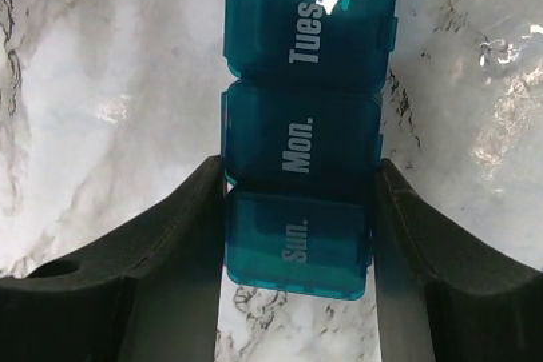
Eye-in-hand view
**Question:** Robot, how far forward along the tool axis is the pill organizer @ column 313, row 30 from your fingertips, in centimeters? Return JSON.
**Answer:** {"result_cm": 1.1}

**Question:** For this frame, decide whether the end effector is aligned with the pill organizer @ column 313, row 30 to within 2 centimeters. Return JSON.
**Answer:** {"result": false}

